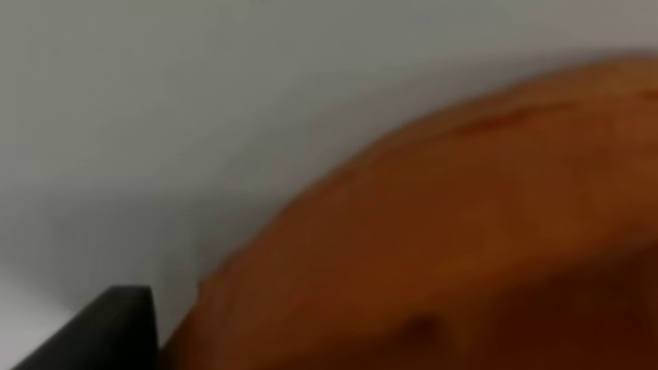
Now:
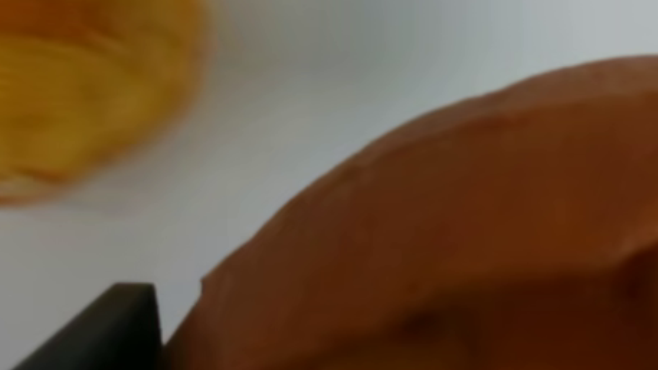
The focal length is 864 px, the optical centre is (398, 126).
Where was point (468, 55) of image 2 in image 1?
out of view
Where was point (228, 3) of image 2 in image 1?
out of view
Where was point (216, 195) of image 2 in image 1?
out of view
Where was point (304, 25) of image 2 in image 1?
out of view
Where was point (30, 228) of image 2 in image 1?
out of view
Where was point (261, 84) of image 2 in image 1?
out of view
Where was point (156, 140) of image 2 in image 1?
out of view
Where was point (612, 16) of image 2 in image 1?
out of view
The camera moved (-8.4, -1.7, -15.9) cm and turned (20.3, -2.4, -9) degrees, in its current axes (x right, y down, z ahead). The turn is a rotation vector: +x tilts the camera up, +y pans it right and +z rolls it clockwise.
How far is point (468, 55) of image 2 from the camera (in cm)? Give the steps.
Match in image 1: out of view, so can't triangulate
Estimated depth ≈ 23.6 cm
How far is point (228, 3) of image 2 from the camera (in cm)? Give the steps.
Match in image 1: out of view, so can't triangulate
Estimated depth ≈ 24.7 cm
